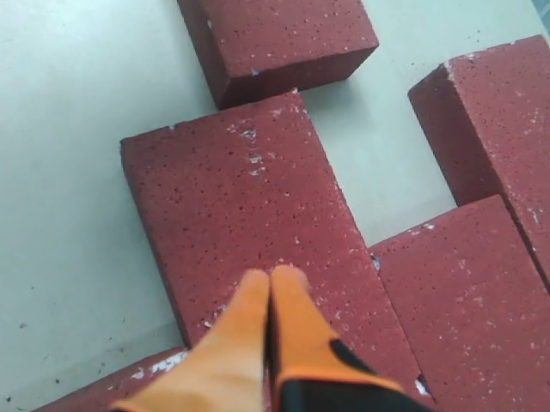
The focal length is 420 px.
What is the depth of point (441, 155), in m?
0.360
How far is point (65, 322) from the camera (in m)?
0.252
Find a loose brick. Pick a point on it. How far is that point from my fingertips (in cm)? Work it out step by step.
Where the fingertips would meet: at (272, 300), depth ≈ 12.0 cm
Loose brick: at (275, 39), depth ≈ 28.3 cm
Forward = object depth - fingertip depth = 28.3 - 12.0 = 16.3 cm
Right of the fingertips ≈ 0.1 cm
Down from the fingertips ≈ -13.1 cm
Straight-line distance = sqrt(forward^2 + right^2 + down^2) = sqrt(16.3^2 + 0.1^2 + (-13.1)^2) = 20.9 cm
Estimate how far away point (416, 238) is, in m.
0.282
